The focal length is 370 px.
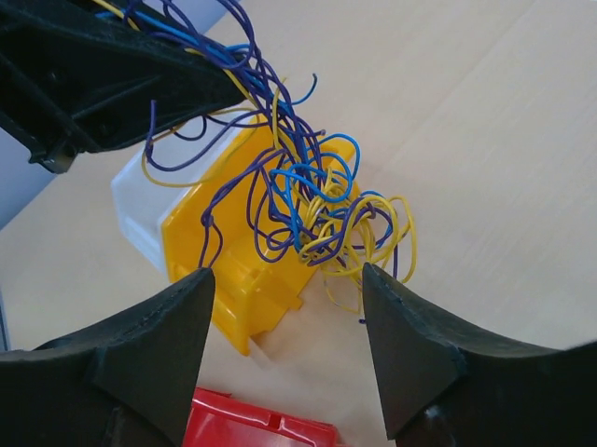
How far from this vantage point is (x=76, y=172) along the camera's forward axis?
61.6 cm

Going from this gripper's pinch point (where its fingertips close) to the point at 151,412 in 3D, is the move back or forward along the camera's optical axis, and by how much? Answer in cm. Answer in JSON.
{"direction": "back", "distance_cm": 6.2}

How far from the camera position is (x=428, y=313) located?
93mm

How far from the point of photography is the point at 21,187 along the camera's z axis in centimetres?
66.5

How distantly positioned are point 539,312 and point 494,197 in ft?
0.318

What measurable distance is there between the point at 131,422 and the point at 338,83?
441mm

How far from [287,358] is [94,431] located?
247 millimetres

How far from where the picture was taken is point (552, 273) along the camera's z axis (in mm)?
254

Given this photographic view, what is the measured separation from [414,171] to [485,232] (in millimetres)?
87

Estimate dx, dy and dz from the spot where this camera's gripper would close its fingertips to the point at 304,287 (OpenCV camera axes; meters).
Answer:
(0.009, 0.035, 0.178)

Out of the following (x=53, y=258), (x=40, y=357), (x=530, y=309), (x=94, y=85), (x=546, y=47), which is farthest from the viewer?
(x=53, y=258)

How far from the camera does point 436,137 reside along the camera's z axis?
35.2 cm

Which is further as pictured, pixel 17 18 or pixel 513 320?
pixel 513 320

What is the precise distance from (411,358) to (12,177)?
0.789m

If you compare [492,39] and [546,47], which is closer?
[546,47]

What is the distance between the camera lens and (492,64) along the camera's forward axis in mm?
368

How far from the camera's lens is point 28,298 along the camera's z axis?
1.605 ft

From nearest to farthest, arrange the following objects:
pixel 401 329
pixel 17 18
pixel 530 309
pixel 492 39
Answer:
pixel 401 329 → pixel 17 18 → pixel 530 309 → pixel 492 39

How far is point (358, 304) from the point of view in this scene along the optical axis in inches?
11.82

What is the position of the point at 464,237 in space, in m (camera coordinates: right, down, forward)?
(0.131, 0.009, 0.293)

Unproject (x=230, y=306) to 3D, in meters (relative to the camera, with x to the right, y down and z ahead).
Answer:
(-0.054, 0.063, 0.288)

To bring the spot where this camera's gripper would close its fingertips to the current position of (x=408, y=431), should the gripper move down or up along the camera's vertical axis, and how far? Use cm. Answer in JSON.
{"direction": "down", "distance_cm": 3.1}

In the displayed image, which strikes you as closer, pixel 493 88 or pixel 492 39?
pixel 493 88

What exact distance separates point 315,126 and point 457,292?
24.8 cm

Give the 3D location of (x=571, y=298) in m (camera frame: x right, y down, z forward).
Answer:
(0.180, 0.048, 0.242)

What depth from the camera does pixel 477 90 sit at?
0.360 metres

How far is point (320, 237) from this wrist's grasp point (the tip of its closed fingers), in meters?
0.039
